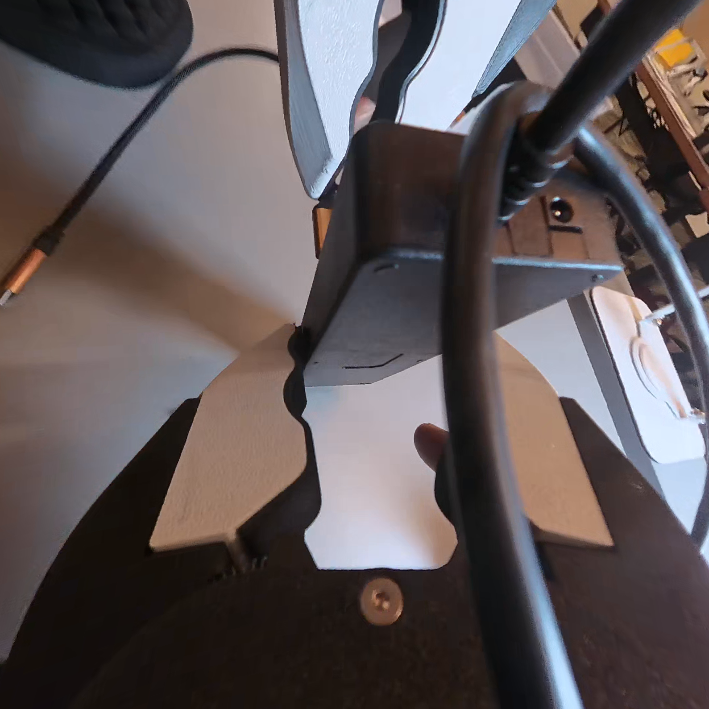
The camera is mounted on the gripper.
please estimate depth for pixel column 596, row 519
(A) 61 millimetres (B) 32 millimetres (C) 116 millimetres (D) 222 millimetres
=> (A)
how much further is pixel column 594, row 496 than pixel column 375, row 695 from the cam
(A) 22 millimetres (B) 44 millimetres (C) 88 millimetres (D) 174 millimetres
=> (A)
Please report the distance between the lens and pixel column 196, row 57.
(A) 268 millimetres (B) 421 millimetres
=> (A)
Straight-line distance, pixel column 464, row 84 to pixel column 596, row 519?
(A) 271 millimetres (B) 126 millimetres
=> (B)
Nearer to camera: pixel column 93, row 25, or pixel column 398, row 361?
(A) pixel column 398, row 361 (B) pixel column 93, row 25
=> (A)
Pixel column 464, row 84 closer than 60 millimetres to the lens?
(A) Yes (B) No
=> (B)
